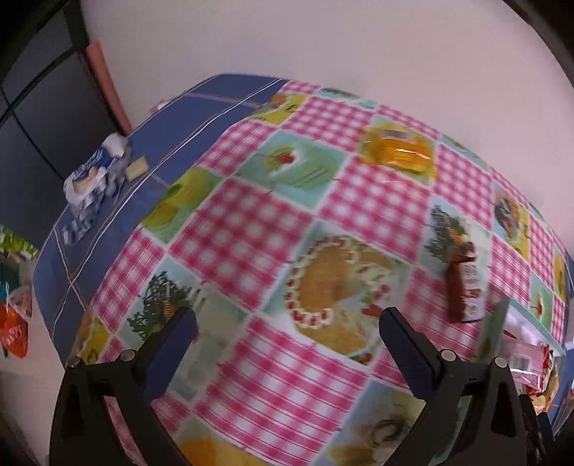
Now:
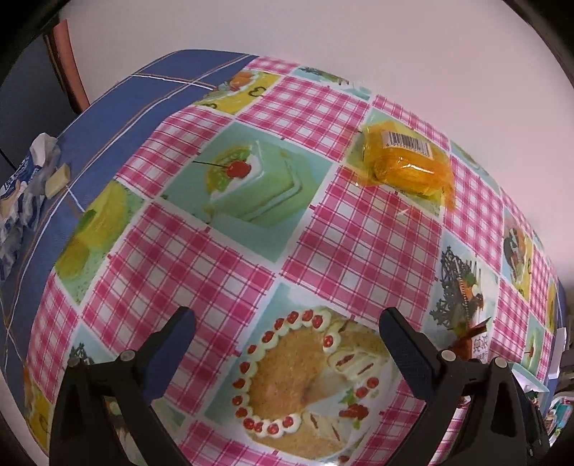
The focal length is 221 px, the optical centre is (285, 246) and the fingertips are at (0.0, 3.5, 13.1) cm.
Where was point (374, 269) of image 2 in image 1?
[379, 216]
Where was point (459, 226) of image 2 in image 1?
[447, 192]
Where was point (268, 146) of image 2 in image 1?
[304, 145]
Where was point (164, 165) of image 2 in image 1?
[234, 157]
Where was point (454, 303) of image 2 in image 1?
[446, 244]
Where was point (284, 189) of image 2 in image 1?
[316, 169]
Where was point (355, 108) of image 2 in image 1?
[363, 116]
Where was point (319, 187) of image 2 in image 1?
[339, 168]
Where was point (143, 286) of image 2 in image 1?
[224, 226]
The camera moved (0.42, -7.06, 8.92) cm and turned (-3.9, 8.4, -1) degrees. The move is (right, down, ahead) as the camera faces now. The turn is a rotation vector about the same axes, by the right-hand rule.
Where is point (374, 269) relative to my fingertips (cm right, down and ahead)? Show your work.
In image 1: (379, 216)
Lens distortion: too large to triangulate
Estimated depth ≈ 16.4 cm
Right of the camera ≈ 7.0 cm
Down from the camera ≈ 1.9 cm
From the fingertips = (right, down, depth) − fingertips = (7.0, 1.9, 16.4) − (0.0, 3.5, 13.1) = (7.0, -1.6, 3.3) cm
Is that point where the fingertips would close? no
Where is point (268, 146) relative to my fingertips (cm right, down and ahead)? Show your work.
In image 1: (304, 145)
Lens distortion: too large to triangulate
Estimated depth ≈ 19.8 cm
Right of the camera ≈ -1.6 cm
Down from the camera ≈ -9.7 cm
From the fingertips = (right, down, depth) − fingertips = (-1.6, -9.7, 19.8) − (0.0, 3.5, 13.1) = (-1.6, -13.2, 6.7) cm
Is that point where the fingertips would close? no
